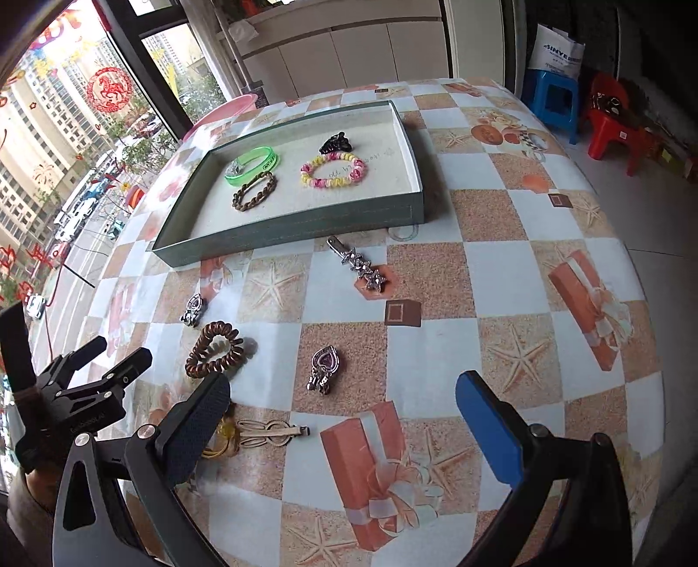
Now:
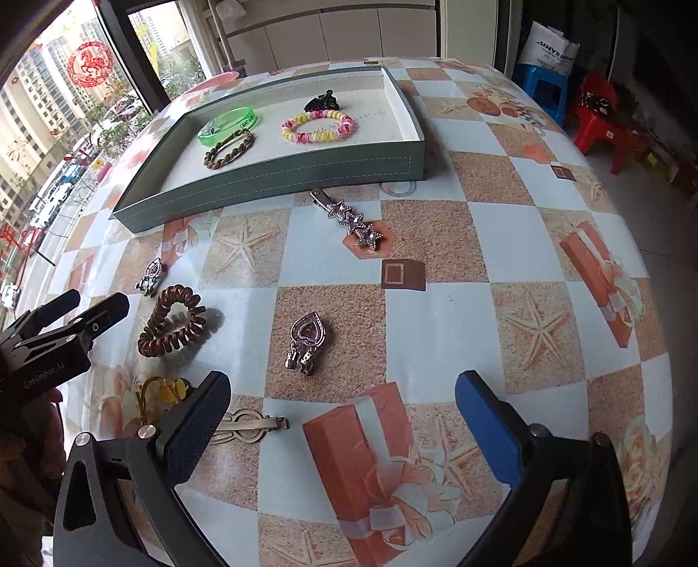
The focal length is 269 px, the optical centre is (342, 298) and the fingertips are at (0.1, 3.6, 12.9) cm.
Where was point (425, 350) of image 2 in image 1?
[418, 376]
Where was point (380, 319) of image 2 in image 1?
[382, 350]
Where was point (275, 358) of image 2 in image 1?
[300, 380]
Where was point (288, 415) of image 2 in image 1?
[309, 424]
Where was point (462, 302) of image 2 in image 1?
[451, 335]
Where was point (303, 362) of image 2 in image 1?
[321, 384]
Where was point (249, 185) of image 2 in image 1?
[275, 232]
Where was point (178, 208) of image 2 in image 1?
[213, 249]
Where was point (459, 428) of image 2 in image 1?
[442, 439]
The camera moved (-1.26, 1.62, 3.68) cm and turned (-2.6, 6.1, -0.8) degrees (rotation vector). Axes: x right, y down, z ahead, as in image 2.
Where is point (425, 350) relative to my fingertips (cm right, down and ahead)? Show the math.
Same point in image 1: (418, 376)
Lens distortion: small
Without the rotation = (418, 376) rotated by (2.6, -6.1, 0.8) degrees = (386, 362)
Shift in x = 386 - 425 = -39 px
Pixels from centre = 386 - 342 = 44 px
Depth = (focal length * move right - pixels from centre * move ahead) / shift = (269 * (-1.26) - 44 * 3.68) / (-39) = (-338.94 - 161.92) / (-39) = -500.86 / (-39) = 12.8 cm
Right of the camera: about 4.2 cm
Down from the camera: about 2.6 cm
From the fingertips = (right, down, depth) - fingertips = (4.2, 2.6, 12.8) - (0.1, 3.6, 12.9) = (4.1, -1.0, -0.1) cm
Between the fingers? maybe
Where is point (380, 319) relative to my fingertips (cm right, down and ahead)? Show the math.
Same point in image 1: (382, 350)
Lens distortion: small
Without the rotation = (382, 350) rotated by (2.6, -6.1, 0.8) degrees = (352, 337)
Shift in x = 352 - 380 = -28 px
Pixels from centre = 352 - 342 = 10 px
Depth = (focal length * move right - pixels from centre * move ahead) / shift = (269 * (-1.26) - 10 * 3.68) / (-28) = (-338.94 - 36.8) / (-28) = -375.74 / (-28) = 13.4 cm
Right of the camera = (x - centre x) * depth / focal length = (380 - 342) * 13.4 / 269 = 1.9 cm
Down from the camera = (y - centre y) * depth / focal length = (319 - 298) * 13.4 / 269 = 1.0 cm
From the fingertips = (right, down, depth) - fingertips = (1.9, 1.0, 13.4) - (0.1, 3.6, 12.9) = (1.8, -2.6, 0.5) cm
Between the fingers? no
